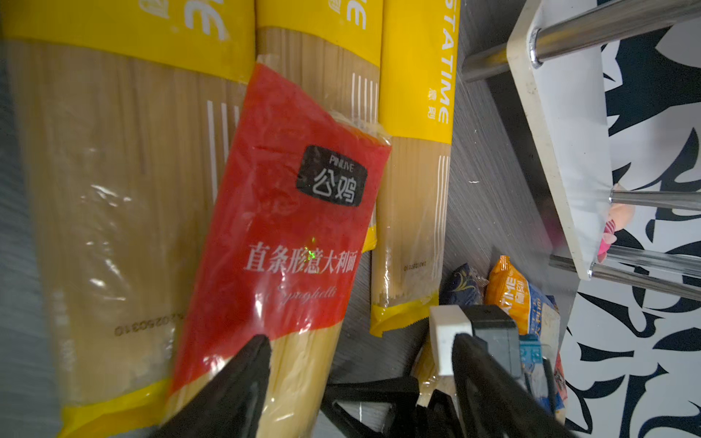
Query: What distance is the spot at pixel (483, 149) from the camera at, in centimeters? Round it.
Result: I'd say 31 centimeters.
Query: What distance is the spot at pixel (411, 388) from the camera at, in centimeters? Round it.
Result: I'd say 19 centimeters.
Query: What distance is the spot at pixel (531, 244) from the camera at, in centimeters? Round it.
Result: I'd say 44 centimeters.
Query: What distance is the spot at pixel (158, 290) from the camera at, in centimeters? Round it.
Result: I'd say 11 centimeters.
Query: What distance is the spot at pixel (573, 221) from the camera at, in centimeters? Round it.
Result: I'd say 36 centimeters.
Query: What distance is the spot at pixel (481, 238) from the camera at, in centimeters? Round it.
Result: I'd say 33 centimeters.
